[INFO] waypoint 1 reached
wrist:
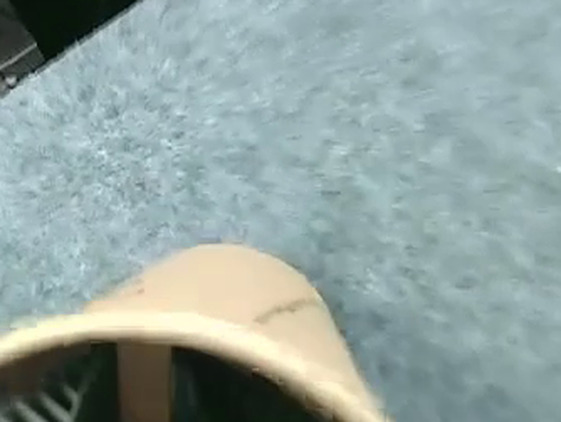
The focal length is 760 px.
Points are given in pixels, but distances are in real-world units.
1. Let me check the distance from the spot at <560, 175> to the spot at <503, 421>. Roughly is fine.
~6 centimeters
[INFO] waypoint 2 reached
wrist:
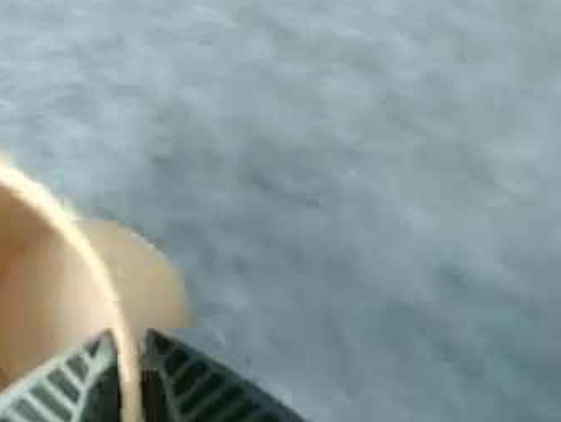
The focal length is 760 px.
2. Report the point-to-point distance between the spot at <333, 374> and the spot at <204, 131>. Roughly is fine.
~6 centimeters
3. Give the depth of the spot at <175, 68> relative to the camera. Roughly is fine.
Roughly 19 centimeters from the viewpoint.
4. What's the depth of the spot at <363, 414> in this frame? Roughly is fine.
I'd estimate 17 centimeters.
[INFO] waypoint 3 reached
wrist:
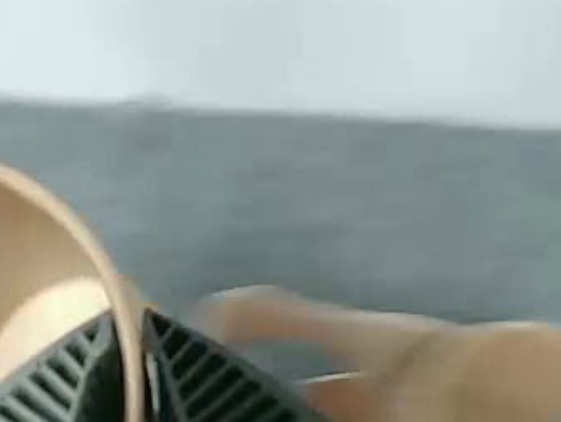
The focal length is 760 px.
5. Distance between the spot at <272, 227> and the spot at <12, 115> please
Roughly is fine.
The distance is about 19 centimeters.
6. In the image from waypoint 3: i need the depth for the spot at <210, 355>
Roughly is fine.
It's about 12 centimeters away.
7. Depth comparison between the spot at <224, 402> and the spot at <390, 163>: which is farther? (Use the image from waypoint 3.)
That's the spot at <390, 163>.
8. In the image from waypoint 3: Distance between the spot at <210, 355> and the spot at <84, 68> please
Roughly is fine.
I get 43 centimeters.
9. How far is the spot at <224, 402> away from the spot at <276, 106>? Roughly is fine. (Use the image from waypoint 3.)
Approximately 46 centimeters.
